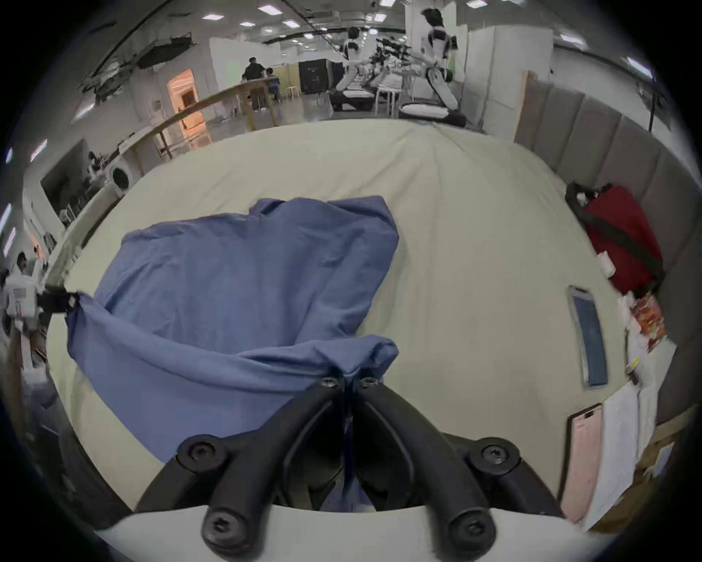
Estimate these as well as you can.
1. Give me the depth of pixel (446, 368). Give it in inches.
It's 6 inches away.
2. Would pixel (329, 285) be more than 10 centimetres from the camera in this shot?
yes
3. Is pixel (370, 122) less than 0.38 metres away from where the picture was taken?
no
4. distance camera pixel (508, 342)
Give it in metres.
Its depth is about 0.16 metres.
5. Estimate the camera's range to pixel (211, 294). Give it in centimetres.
Depth: 19 centimetres.
